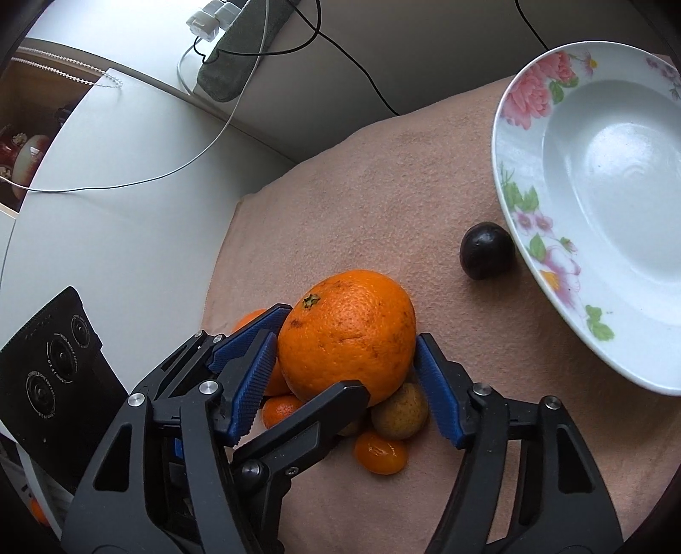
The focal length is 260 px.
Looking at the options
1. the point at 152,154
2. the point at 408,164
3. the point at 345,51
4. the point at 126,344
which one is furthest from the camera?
the point at 152,154

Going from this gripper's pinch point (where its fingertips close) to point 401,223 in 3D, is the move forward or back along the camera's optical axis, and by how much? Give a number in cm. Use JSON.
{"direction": "forward", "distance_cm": 3.6}

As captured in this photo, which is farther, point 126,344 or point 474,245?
point 126,344

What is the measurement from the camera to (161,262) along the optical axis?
0.330 metres

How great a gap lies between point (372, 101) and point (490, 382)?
0.369 m

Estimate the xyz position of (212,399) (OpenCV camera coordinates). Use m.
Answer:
(-0.040, 0.041, 0.067)

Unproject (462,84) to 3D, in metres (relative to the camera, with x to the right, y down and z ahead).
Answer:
(0.155, -0.238, 0.251)

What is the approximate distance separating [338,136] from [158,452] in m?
0.466

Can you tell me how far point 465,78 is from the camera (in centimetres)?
24.0

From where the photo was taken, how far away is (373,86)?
0.293m

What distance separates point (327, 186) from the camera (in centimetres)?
23.9

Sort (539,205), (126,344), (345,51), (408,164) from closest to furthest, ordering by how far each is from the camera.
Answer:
(539,205)
(408,164)
(345,51)
(126,344)

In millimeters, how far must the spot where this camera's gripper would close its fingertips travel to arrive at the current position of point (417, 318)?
42

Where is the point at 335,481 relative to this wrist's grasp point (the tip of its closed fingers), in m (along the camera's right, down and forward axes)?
(-0.005, 0.102, 0.000)

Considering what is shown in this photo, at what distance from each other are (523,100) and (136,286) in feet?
1.509

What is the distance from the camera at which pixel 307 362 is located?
0.097m

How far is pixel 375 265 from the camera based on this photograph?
17.1 cm

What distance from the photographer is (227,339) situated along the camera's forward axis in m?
0.134

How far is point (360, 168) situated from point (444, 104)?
91 millimetres

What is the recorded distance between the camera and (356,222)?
195mm

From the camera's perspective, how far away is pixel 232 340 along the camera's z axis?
13.3 centimetres

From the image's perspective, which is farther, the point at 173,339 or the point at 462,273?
the point at 173,339

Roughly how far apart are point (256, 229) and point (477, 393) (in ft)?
1.048

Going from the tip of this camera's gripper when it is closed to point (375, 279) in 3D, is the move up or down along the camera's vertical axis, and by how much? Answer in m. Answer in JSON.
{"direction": "up", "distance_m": 0.032}

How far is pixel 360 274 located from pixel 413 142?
0.123m

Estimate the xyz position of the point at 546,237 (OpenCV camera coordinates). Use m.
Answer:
(0.078, -0.012, 0.077)

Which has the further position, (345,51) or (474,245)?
(345,51)
